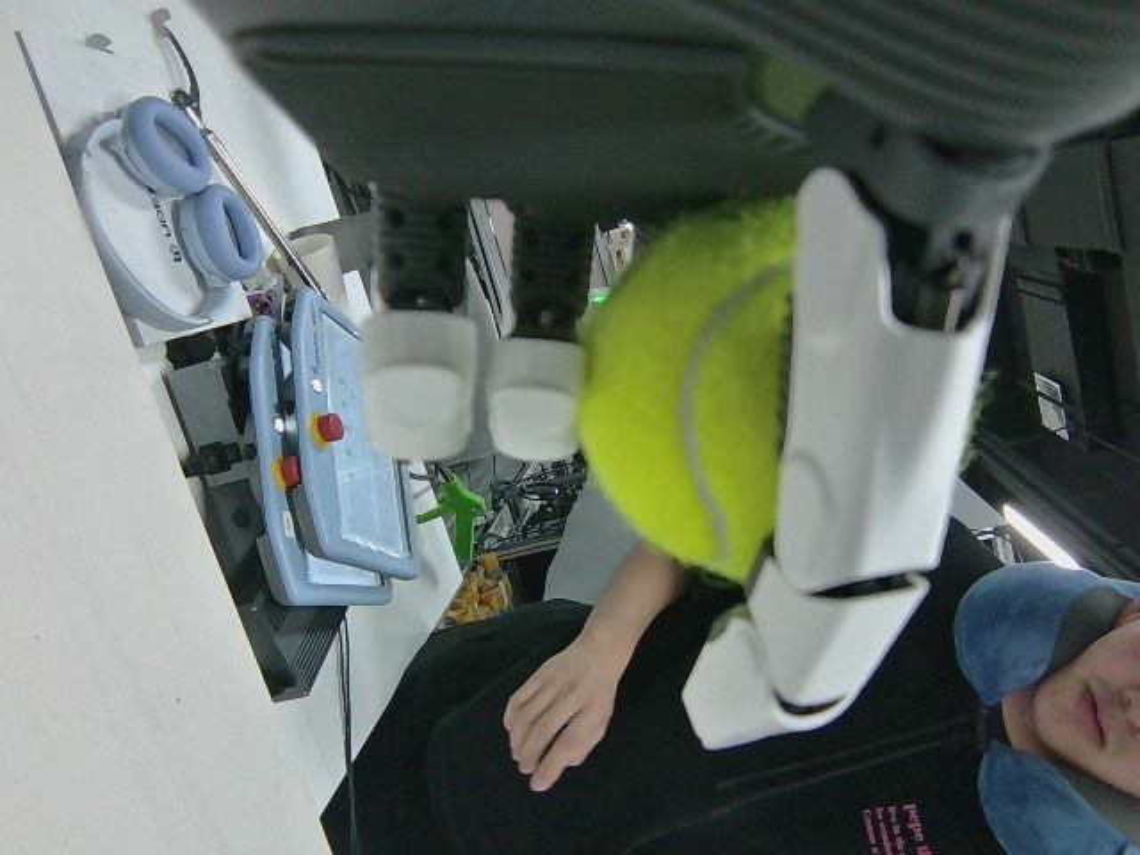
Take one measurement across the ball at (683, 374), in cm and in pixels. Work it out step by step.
Real size: about 5.2 cm
Edges: (672, 554), (694, 214)
Size in the image = sqrt((694 - 672)^2 + (554 - 214)^2) = 341 px
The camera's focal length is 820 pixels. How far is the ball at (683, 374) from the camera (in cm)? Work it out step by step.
Distance from the camera = focal length * real size / size in the image = 820 * 5.2 / 341 = 12.5 cm
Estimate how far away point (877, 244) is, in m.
0.075
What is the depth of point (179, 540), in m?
0.650
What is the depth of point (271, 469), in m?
0.777
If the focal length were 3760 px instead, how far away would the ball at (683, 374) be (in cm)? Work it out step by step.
Distance from the camera = focal length * real size / size in the image = 3760 * 5.2 / 341 = 57.3 cm
